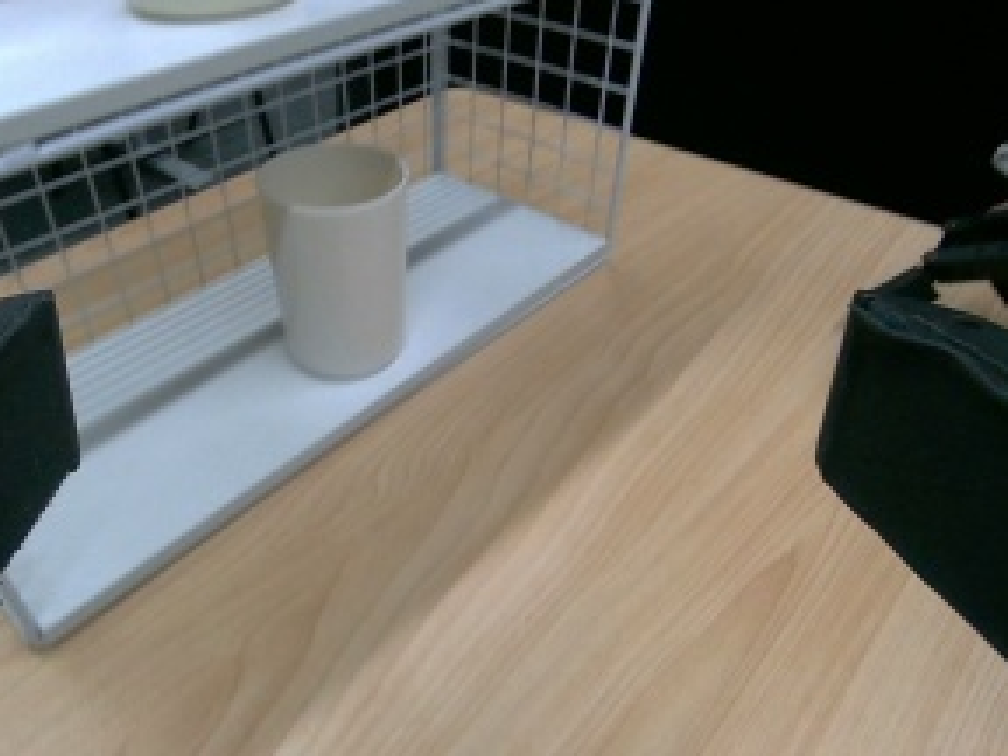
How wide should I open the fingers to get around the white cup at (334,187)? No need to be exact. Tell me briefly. The width of the white cup at (334,187) is 0.06 m.
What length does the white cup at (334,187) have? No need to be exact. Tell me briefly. End to end, the white cup at (334,187) spans about 0.12 m.
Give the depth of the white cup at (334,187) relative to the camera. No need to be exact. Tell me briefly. The distance between the lens and the white cup at (334,187) is 0.40 m.
